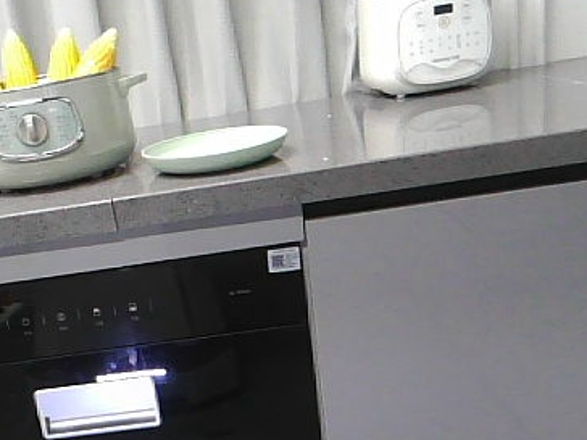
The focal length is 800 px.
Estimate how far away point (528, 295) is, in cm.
101.1
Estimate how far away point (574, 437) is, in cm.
108.7
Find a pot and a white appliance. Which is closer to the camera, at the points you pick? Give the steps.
Pot: at (42, 134), depth ≈ 102.8 cm
White appliance: at (423, 7), depth ≈ 128.1 cm
Comparison: 102.8 < 128.1
Closer: pot
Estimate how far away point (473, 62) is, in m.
1.312
